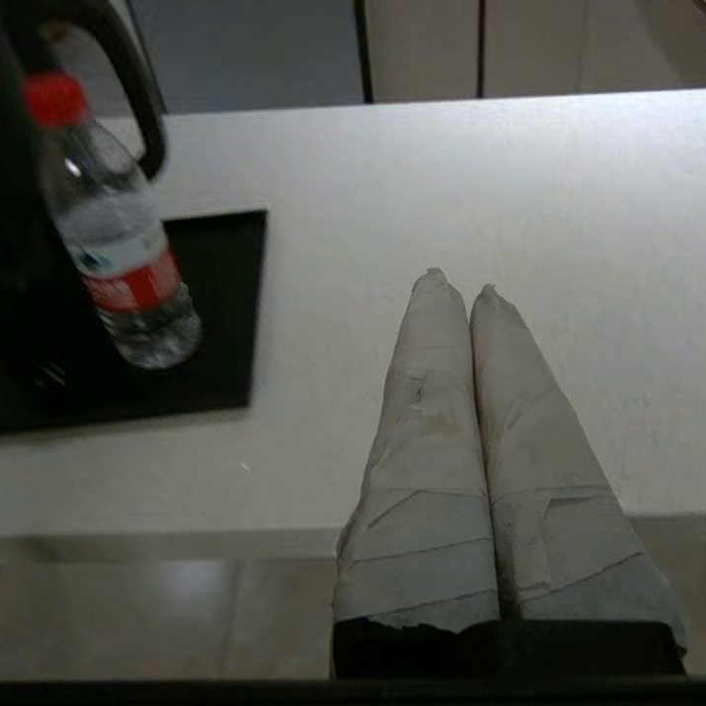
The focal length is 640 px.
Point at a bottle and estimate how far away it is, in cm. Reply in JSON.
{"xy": [93, 184], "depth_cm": 39.7}
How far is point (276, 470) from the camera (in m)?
0.42
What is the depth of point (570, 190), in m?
0.65
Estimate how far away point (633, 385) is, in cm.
46.5
